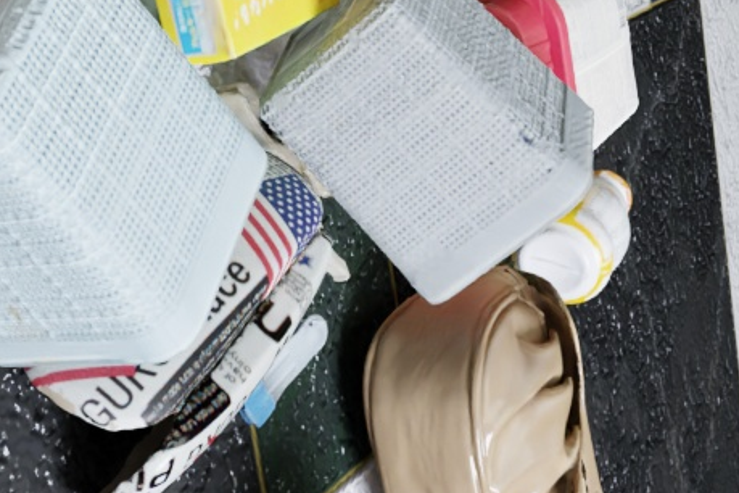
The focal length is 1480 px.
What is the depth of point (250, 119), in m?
0.636
